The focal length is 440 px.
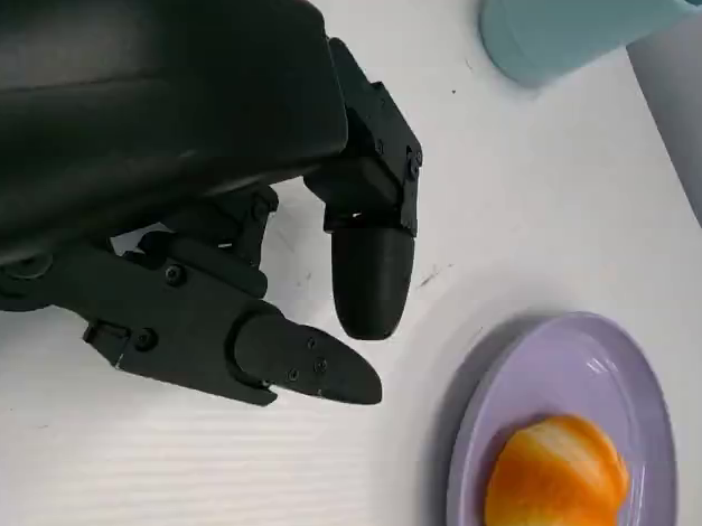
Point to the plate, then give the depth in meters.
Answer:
(617, 366), 0.283 meters

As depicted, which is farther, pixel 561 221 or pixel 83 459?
pixel 561 221

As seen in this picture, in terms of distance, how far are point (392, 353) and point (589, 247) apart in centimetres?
18.1

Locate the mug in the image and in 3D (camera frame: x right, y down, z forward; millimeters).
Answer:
(561,29), at (111, -123, 230)

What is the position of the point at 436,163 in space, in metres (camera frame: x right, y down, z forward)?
(0.047, -0.055, 0.242)

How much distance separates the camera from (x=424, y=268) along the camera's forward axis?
23.1 centimetres

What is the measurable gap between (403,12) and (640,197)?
247 millimetres

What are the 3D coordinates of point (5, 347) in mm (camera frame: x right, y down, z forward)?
(-112, 27, 141)

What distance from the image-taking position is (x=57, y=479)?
144 millimetres

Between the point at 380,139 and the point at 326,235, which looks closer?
the point at 380,139

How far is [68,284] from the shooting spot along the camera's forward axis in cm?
6.9

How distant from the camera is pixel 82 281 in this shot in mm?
70

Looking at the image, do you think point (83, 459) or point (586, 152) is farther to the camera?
point (586, 152)

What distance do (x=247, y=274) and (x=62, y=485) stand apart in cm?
11.1

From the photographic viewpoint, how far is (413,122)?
0.237 meters

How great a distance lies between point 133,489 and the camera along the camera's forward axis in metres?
0.155

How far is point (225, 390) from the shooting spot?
9.1 centimetres

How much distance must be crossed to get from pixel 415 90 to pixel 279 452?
195 millimetres

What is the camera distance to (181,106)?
0.207ft
